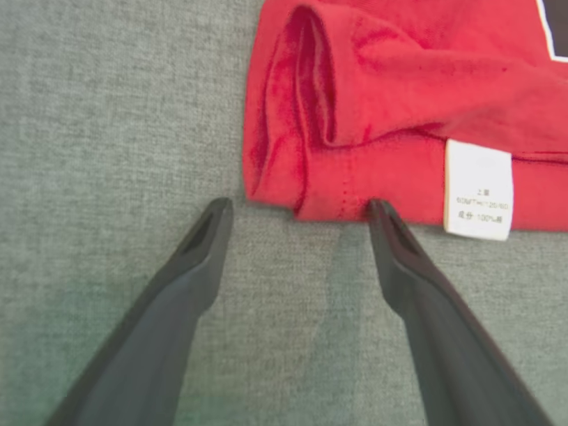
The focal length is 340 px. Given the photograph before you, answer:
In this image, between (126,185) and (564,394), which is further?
(564,394)

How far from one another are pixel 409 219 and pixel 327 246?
0.030 metres

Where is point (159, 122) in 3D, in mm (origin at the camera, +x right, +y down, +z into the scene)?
(-34, -25, 92)

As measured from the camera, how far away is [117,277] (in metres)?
0.087

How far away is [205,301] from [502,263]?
0.107 meters

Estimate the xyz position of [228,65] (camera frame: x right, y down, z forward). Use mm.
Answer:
(-16, -44, 99)

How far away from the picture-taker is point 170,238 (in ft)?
0.300

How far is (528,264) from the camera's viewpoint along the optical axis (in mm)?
128

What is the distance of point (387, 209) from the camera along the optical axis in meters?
0.095

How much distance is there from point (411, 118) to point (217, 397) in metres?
0.097

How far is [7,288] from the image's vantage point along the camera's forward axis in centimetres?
8.0

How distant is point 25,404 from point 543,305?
0.167 metres

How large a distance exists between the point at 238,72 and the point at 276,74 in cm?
1.1

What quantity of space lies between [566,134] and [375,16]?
8.3 centimetres

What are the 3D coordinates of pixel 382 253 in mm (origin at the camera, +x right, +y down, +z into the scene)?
(25, 10, 88)

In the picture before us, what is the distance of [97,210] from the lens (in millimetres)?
86

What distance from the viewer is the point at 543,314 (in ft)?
0.424

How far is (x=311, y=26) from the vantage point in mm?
98

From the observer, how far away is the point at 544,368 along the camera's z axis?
0.129 metres
